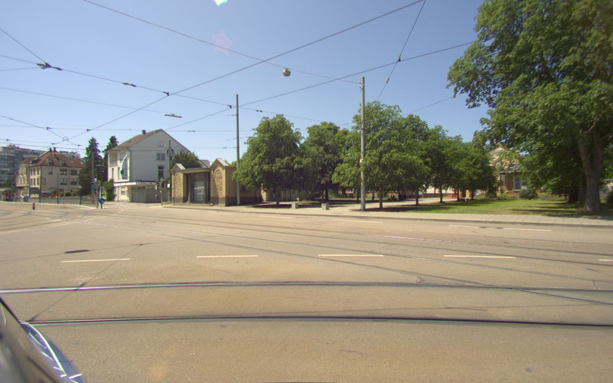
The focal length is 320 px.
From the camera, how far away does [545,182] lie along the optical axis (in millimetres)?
24511

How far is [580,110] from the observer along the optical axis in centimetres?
1487

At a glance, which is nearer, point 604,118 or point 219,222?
point 604,118

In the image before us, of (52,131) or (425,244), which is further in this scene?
(52,131)

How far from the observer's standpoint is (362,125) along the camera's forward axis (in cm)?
2518

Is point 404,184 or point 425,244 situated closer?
point 425,244

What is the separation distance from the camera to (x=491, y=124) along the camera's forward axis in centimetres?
1983

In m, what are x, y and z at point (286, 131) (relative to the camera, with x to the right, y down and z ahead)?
(-1.67, -6.12, 33.82)

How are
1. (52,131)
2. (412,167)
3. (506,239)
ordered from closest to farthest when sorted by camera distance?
(506,239) < (52,131) < (412,167)

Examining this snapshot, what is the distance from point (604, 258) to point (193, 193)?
3976cm

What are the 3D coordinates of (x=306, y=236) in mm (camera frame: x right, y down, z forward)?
(169, 1690, 11962)

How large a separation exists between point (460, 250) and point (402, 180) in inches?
597

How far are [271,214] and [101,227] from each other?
533 inches

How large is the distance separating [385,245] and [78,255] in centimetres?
839

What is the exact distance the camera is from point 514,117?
1648 cm

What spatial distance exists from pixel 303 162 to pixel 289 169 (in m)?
2.37

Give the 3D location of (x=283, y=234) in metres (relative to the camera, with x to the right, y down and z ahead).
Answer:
(-0.75, 1.71, 12.80)

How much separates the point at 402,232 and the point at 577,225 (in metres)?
8.01

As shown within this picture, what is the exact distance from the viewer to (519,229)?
13.9 meters

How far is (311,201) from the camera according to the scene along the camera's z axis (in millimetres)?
49206

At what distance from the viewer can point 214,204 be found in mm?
36939

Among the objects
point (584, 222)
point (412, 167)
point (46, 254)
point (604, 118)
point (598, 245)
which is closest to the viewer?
point (46, 254)

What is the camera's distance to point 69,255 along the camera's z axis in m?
8.18
